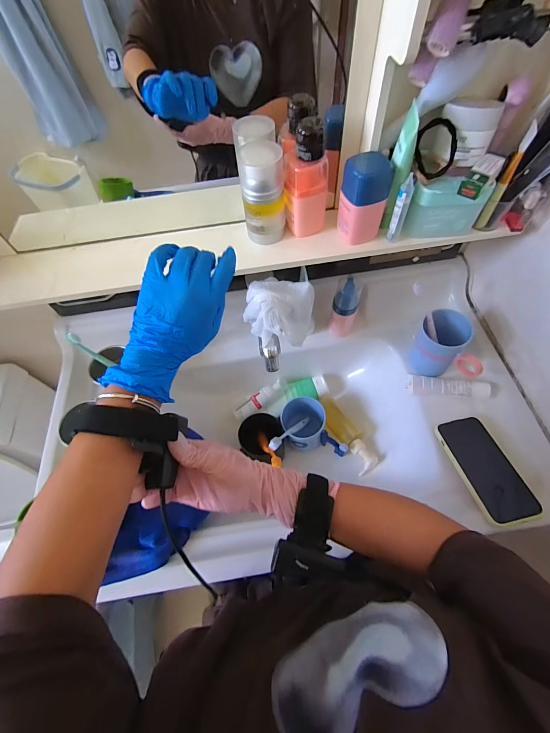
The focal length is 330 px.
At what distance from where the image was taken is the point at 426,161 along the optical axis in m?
0.428

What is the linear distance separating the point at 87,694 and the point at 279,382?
1.827 ft

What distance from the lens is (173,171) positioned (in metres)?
1.768

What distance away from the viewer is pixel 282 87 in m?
0.729

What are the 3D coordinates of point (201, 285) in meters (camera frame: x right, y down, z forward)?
(-0.068, -0.076, 0.297)

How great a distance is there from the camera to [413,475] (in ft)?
1.936

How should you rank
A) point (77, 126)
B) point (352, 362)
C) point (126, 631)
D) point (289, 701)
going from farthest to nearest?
point (77, 126) > point (126, 631) > point (352, 362) > point (289, 701)

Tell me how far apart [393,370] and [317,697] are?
507 millimetres

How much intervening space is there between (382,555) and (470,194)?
0.411 m

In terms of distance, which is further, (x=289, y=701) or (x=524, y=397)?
(x=524, y=397)

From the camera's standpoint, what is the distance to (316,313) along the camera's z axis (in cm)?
64.1

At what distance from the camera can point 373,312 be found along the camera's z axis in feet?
2.169

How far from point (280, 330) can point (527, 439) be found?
0.434 m

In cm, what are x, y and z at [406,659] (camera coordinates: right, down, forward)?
(8.3, 18.5, 21.9)

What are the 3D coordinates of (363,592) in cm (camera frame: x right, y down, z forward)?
(9.1, 23.2, 35.3)

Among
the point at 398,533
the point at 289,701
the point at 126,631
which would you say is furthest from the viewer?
the point at 126,631

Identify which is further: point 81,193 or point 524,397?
point 81,193

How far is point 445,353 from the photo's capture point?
1.796ft

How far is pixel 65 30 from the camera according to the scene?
1.244 metres

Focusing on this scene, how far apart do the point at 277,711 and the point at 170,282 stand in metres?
0.321

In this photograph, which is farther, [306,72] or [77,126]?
[77,126]

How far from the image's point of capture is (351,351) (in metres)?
0.705

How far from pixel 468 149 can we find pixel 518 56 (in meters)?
0.104
